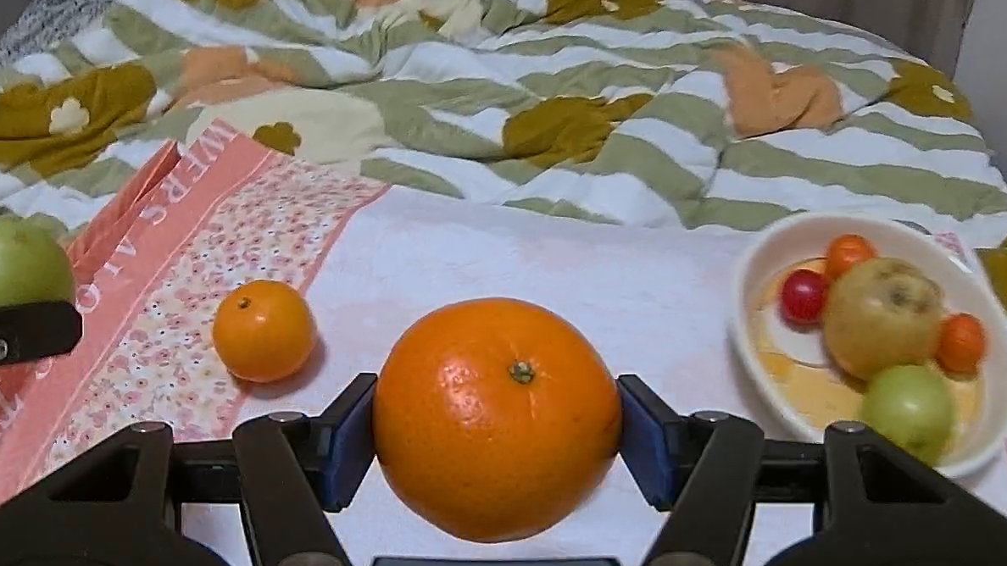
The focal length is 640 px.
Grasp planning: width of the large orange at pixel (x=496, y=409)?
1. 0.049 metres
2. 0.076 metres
1. 0.049 metres

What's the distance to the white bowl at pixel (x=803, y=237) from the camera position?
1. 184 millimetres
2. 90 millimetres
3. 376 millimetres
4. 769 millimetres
3. 376 millimetres

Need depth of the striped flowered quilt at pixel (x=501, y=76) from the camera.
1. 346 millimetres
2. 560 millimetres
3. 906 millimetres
3. 906 millimetres

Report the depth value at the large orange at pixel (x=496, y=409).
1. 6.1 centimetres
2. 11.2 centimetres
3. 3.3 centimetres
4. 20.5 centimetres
2. 11.2 centimetres

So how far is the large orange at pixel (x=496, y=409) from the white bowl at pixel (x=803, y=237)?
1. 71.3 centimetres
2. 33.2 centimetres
2. 33.2 centimetres

